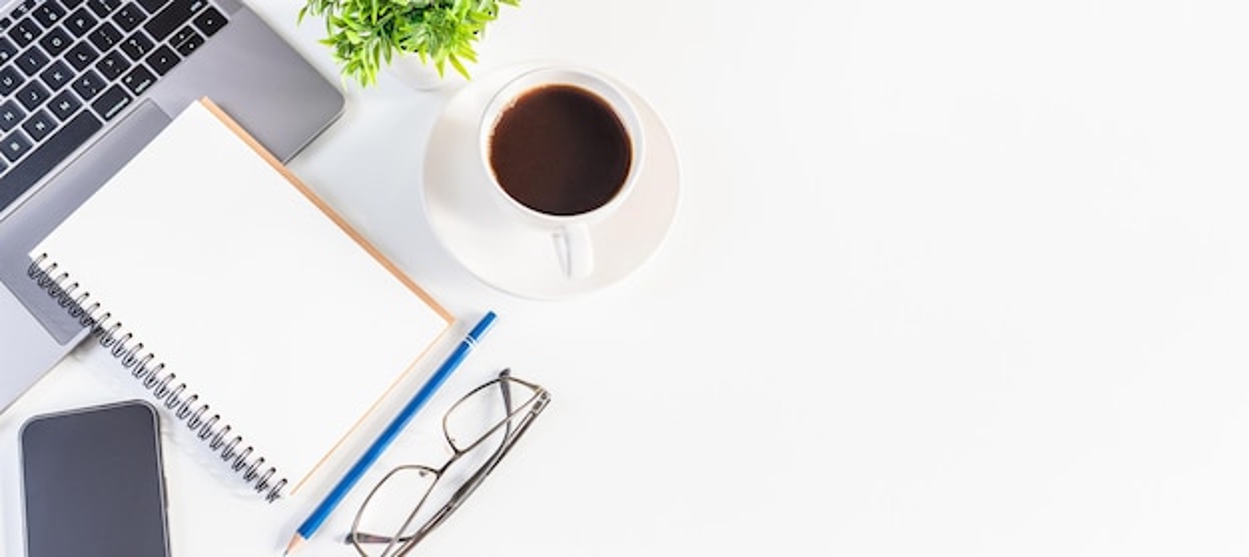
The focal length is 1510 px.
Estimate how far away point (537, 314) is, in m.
0.90
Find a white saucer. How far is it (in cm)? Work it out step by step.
Pixel: (525, 244)
Edge pixels: (423, 184), (667, 232)
Size in pixels = √((667 - 423)² + (232 - 184)²) = 249 px
Physical size ≈ 14.4 cm
Depth = focal length · physical size / size in pixels = 1510 · 14.4 / 249 = 87.3 cm
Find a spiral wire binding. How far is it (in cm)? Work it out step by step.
Pixel: (158, 380)
Edge pixels: (32, 262), (280, 496)
Size in pixels = √((280 - 32)² + (496 - 262)²) = 341 px
Physical size ≈ 19.2 cm
Depth = focal length · physical size / size in pixels = 1510 · 19.2 / 341 = 85.0 cm
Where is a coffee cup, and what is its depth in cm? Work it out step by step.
Pixel: (561, 156)
Edge pixels: (549, 66), (577, 278)
Size in pixels = √((577 - 549)² + (278 - 66)²) = 214 px
Physical size ≈ 11.8 cm
Depth = focal length · physical size / size in pixels = 1510 · 11.8 / 214 = 83.3 cm
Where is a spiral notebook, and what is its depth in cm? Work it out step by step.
Pixel: (238, 300)
Edge pixels: (102, 188), (370, 412)
Size in pixels = √((370 - 102)² + (412 - 188)²) = 349 px
Physical size ≈ 19.9 cm
Depth = focal length · physical size / size in pixels = 1510 · 19.9 / 349 = 86.1 cm
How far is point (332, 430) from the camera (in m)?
0.86
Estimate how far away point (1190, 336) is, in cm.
94.1
